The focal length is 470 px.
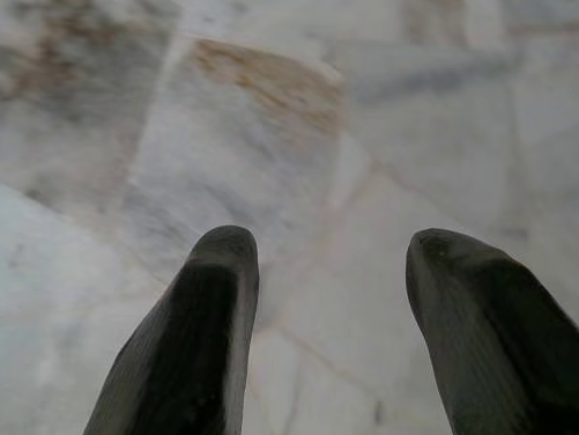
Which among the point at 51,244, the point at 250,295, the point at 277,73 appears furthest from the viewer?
the point at 277,73

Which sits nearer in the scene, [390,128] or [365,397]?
[365,397]

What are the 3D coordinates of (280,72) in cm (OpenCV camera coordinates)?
(-1.7, -25.1, 82.0)

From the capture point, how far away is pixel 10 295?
0.65 meters

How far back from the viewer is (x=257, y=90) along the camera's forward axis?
0.80 meters

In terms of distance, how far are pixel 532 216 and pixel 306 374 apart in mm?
497

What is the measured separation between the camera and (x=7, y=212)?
2.216 ft

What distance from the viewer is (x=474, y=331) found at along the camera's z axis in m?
0.07

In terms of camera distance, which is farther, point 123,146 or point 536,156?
point 536,156

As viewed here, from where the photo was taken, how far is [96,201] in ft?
2.30

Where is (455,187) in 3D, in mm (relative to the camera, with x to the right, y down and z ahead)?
(291, -51, 843)

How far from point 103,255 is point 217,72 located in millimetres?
358

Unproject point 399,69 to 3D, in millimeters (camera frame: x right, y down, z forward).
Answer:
(197, -266, 865)

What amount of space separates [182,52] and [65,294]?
438 mm

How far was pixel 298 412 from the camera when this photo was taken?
0.69 meters

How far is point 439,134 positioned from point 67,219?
643 mm

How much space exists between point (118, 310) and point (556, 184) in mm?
789

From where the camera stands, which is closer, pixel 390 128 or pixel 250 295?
pixel 250 295

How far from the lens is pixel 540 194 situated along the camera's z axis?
0.87 m

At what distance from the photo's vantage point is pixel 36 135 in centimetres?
71.1

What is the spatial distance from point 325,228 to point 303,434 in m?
0.31

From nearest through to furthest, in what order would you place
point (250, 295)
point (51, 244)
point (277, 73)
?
point (250, 295) → point (51, 244) → point (277, 73)

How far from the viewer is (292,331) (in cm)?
71.2
